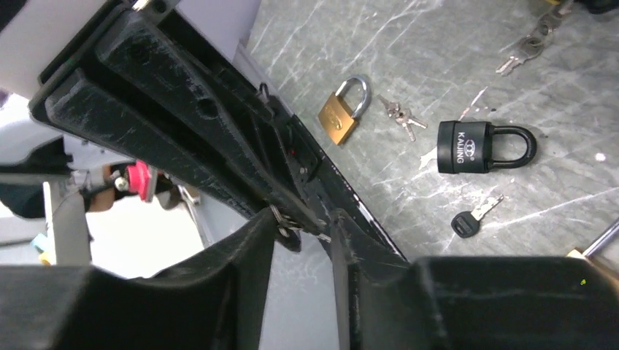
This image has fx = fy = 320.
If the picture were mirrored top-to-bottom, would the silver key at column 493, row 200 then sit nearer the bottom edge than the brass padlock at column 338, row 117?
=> no
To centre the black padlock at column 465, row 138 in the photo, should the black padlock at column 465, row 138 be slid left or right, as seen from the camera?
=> left
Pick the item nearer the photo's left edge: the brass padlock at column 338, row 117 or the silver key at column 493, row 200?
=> the brass padlock
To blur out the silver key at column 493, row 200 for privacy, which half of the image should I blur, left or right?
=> right
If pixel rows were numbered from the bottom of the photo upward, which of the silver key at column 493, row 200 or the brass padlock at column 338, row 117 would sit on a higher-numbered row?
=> the brass padlock
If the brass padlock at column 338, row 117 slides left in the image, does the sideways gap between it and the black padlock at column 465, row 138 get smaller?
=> no
